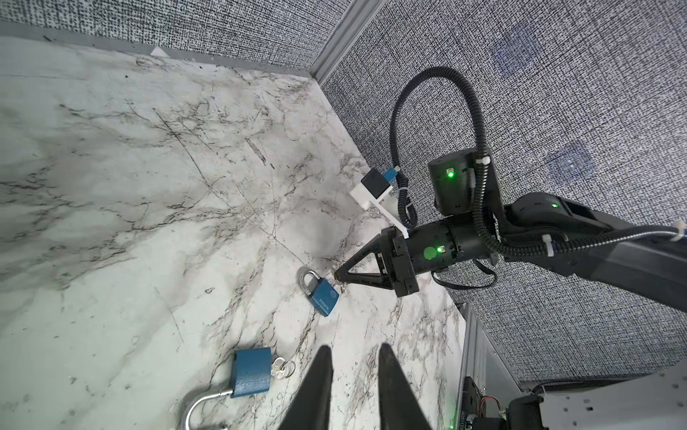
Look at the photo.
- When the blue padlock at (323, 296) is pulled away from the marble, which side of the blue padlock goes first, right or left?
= right
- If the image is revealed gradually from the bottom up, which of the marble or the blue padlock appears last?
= the marble
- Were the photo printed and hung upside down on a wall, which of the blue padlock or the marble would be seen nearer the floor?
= the marble
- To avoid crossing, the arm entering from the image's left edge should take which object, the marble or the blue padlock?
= the marble
